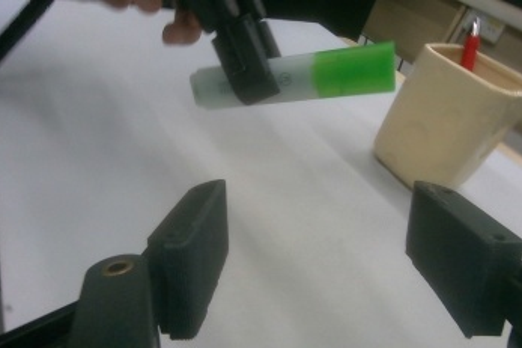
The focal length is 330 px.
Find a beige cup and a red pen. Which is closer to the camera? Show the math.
Beige cup: at (458, 107), depth ≈ 24.7 cm
Red pen: at (471, 45), depth ≈ 28.8 cm
Depths: 24.7 < 28.8
Answer: beige cup
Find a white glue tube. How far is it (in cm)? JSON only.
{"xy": [351, 71], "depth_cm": 16.5}
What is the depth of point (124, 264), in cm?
6.5
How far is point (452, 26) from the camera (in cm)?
131.5
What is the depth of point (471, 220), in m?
0.077
